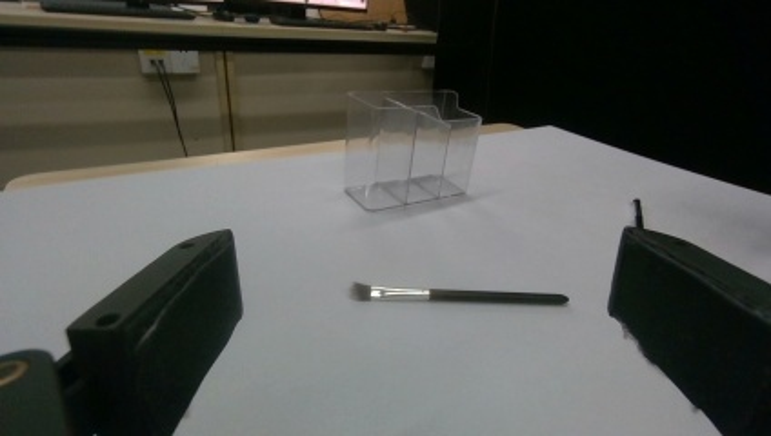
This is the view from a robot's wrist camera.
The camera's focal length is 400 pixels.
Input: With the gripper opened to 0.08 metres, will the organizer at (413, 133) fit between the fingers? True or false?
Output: False
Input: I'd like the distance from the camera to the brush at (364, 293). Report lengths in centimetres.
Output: I'd say 27.7 centimetres.
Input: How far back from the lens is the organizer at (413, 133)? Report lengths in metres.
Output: Approximately 0.359 metres.
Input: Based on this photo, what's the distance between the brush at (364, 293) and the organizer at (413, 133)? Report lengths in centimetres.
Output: About 15.9 centimetres, straight-line.
